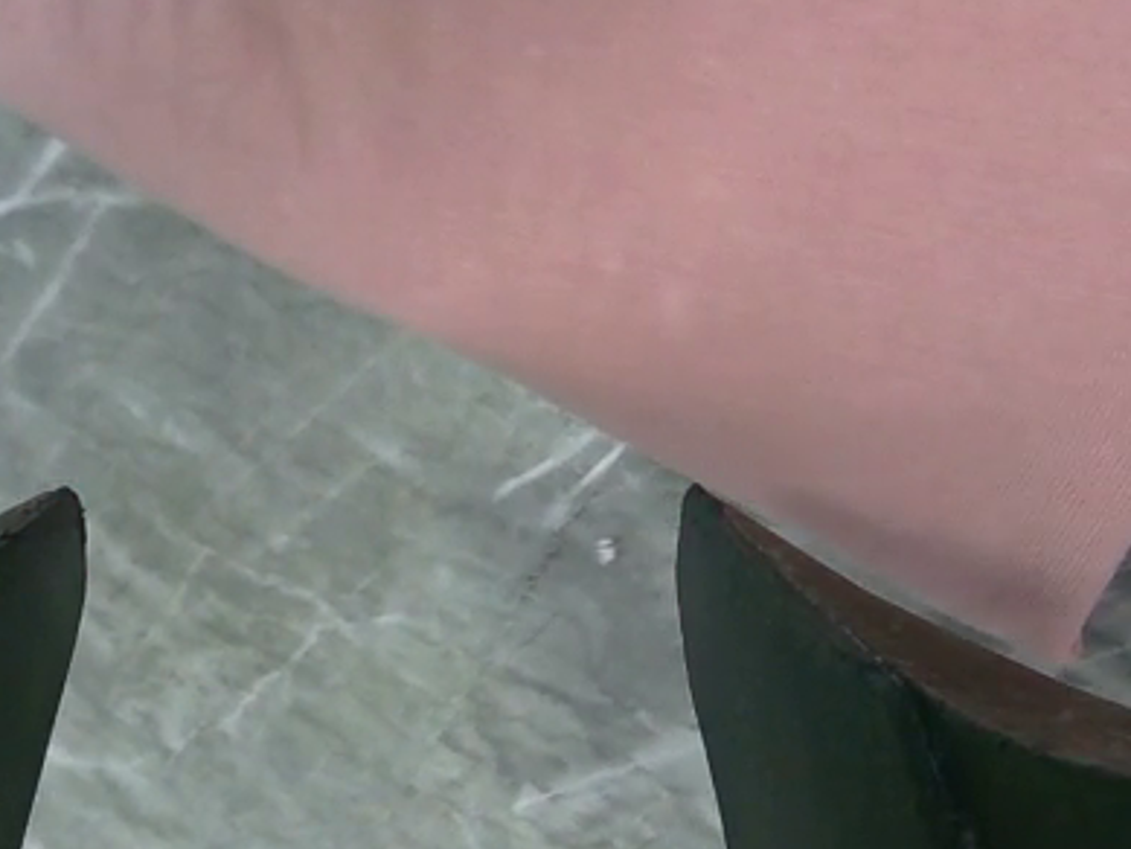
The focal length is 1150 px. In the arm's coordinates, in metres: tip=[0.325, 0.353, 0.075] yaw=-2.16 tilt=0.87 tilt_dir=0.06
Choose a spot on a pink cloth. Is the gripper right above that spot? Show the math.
Pink cloth: at (809, 71)
Going straight down, the gripper lands at: (585, 427)
Error right in the picture ≈ 0.039 m
Error up in the picture ≈ 0.057 m
Picture right, in the arm's axes = (cos(yaw), sin(yaw)) = (cos(-2.16), sin(-2.16)) = (-0.556, -0.831)
Picture up, in the arm's axes = (-sin(yaw), cos(yaw)) = (0.831, -0.556)
Move = error right * picture right + error up * picture up = 0.039 * (-0.556, -0.831) + 0.057 * (0.831, -0.556) = (0.026, -0.064) m
Goal = tip + move = (0.325, 0.353) + (0.026, -0.064) = (0.351, 0.289) m
Distance to move = sqrt(0.026^2 + (-0.064)^2) = 0.069 m
Lined up (within 0.02 m)? 0.069 >= 0.02, so no
